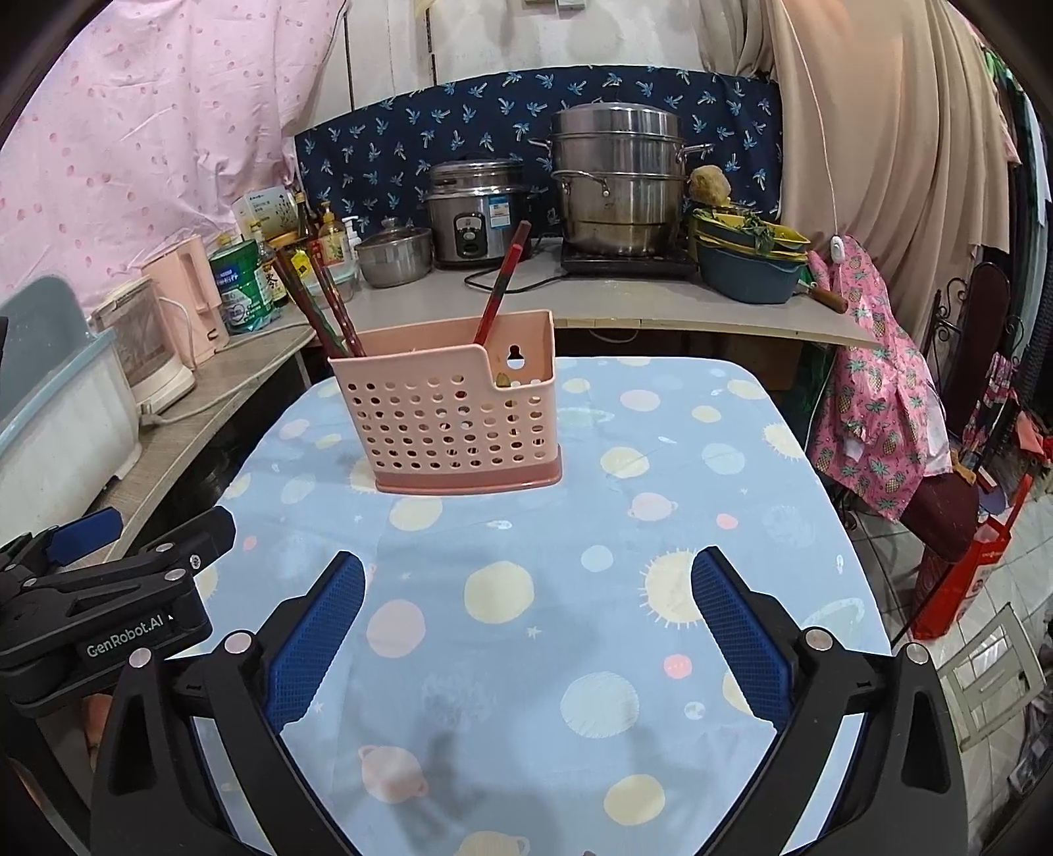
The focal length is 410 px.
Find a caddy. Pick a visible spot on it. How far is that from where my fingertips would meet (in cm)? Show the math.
Where the fingertips would meet: pixel (532, 554), depth ≈ 12.9 cm
Caddy: pixel (454, 422), depth ≈ 33.2 cm
Forward = object depth − fingertip depth = 33.2 − 12.9 = 20.3 cm
Right of the fingertips ≈ -6.3 cm
Down from the fingertips ≈ -5.3 cm
Total distance = √(forward² + right² + down²) = √(20.3² + (-6.3)² + (-5.3)²) = 21.9 cm
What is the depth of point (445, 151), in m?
0.917
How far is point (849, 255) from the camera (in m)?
0.715
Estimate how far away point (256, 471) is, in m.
0.427
